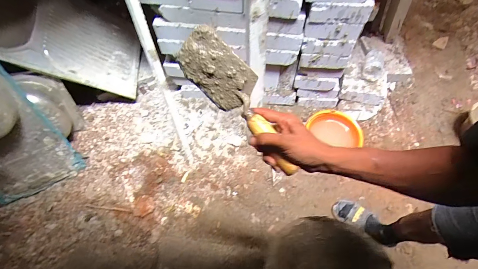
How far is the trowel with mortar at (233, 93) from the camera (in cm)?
43.4
